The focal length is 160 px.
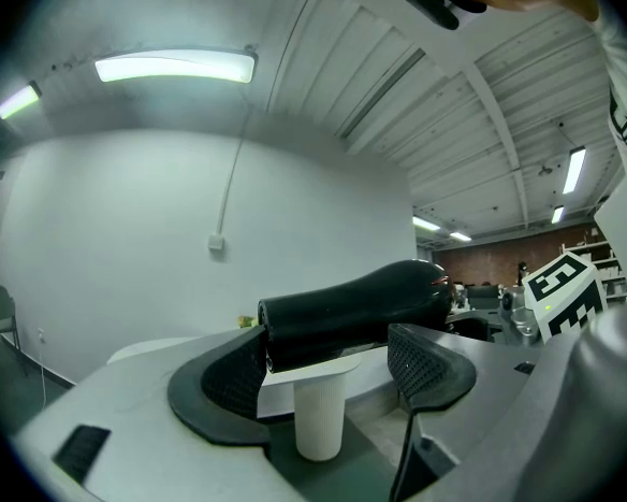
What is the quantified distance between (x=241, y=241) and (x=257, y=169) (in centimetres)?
57.7

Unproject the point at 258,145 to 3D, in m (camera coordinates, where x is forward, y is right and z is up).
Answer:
(1.172, -0.466, 0.867)

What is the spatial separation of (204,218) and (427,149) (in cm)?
236.4

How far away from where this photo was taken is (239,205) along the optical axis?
1074mm

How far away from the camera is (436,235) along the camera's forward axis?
4329mm

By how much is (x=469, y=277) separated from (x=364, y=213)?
5448mm

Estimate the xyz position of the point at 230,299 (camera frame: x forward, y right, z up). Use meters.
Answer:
(0.974, -0.537, -0.313)

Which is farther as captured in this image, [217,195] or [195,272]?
[217,195]

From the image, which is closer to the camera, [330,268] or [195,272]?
[195,272]

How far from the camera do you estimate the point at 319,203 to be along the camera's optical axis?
1307mm

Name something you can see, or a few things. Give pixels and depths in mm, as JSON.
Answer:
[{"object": "nozzle", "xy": [352, 306], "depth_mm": 100}]

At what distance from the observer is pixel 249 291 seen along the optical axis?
1026 mm

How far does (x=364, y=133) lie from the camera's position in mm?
1226

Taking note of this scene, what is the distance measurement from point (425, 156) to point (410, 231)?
998 mm

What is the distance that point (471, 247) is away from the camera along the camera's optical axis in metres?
4.131

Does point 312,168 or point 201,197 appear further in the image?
point 312,168

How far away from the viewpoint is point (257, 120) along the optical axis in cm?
119.2

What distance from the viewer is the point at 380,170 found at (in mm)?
1669
